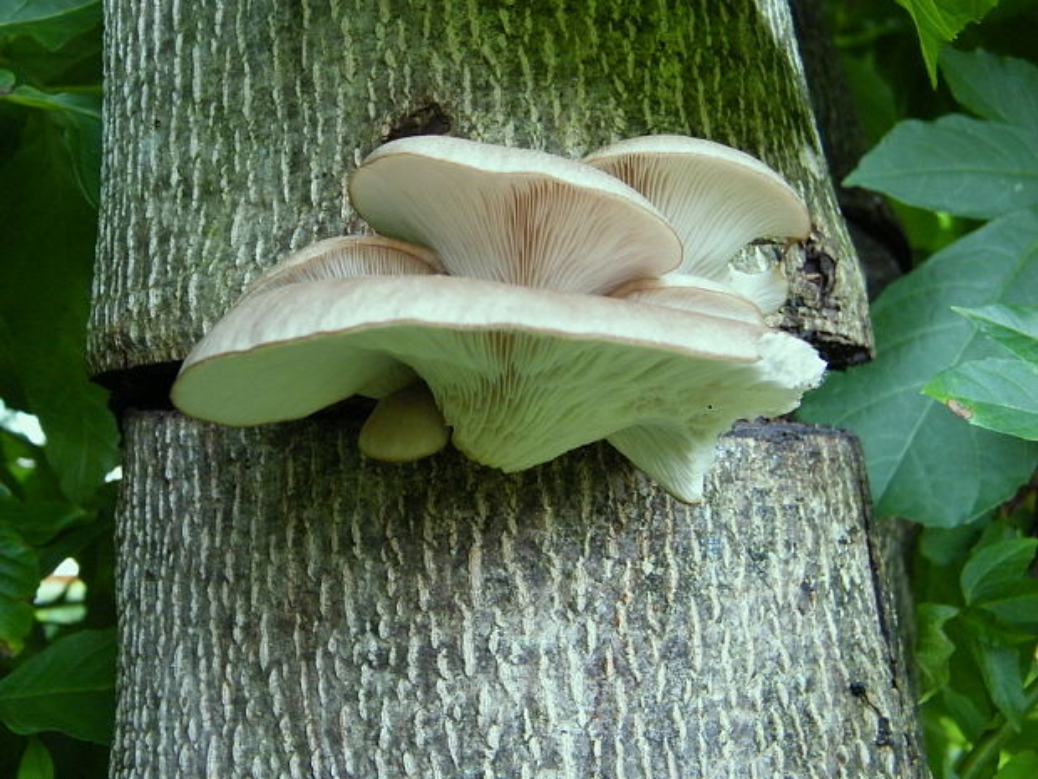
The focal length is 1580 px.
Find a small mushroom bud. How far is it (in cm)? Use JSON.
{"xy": [404, 426], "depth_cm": 37.0}
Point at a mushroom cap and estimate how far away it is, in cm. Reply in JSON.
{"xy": [499, 367], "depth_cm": 34.8}
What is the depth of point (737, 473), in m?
0.41
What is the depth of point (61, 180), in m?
0.54
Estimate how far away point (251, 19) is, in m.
0.43
